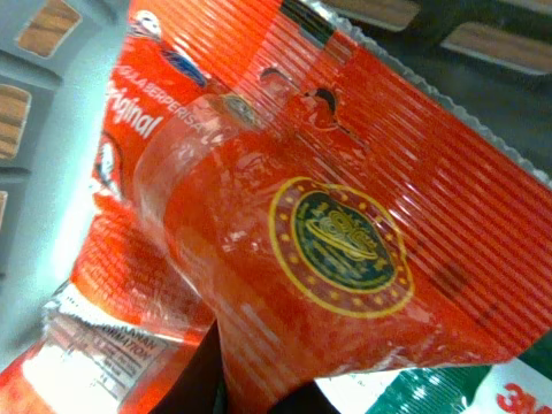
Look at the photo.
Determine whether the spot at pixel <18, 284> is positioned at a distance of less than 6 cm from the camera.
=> No.
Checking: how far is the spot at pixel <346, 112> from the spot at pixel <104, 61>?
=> It's about 7.1 cm.
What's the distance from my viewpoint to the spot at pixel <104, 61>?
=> Looks like 10.5 cm.
